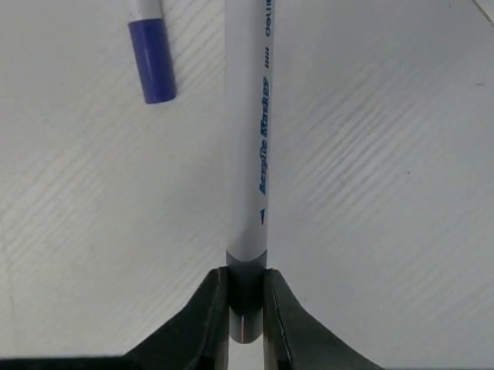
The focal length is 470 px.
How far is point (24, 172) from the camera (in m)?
0.205
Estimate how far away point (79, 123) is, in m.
0.199
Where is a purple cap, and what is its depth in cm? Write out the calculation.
Location: (151, 59)
Edge pixels: (145, 19), (163, 102)
Size in pixels = √((163 - 145)² + (102 - 19)²) = 85 px
Actual size ≈ 3.2 cm
Depth = focal length · actual size / size in pixels = 470 · 3.2 / 85 = 17.7 cm
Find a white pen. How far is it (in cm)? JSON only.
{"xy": [251, 104], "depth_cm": 12.1}
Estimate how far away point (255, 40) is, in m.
0.117
